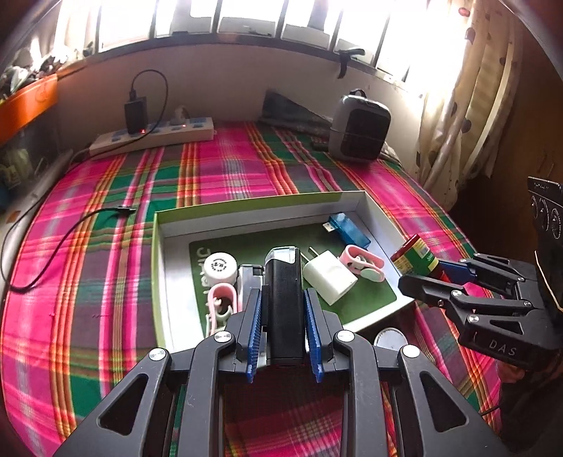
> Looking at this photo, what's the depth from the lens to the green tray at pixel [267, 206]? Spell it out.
twenty-two centimetres
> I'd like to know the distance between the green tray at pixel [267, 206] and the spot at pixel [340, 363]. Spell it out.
seventeen centimetres
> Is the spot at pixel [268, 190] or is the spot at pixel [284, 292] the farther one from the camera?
the spot at pixel [268, 190]
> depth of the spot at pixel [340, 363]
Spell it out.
seven centimetres
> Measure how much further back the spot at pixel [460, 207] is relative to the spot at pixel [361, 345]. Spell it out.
sixty-four centimetres
